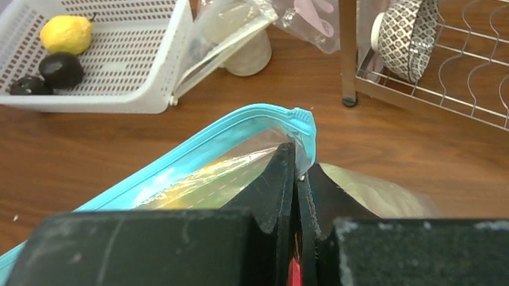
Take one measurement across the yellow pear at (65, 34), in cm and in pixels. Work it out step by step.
True size ~ 6.5 cm
Edge pixels: (64, 52), (67, 16)
Apparent size = sqrt((67 - 64)**2 + (52 - 16)**2) = 36 px
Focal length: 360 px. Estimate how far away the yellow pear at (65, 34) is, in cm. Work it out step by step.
Depth = focal length * true size / apparent size = 360 * 6.5 / 36 = 65.0 cm
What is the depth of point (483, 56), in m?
0.49
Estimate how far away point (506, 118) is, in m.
0.43
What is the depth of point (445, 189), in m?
0.44
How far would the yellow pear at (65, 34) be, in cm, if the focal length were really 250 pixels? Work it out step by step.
Depth = focal length * true size / apparent size = 250 * 6.5 / 36 = 45.1 cm
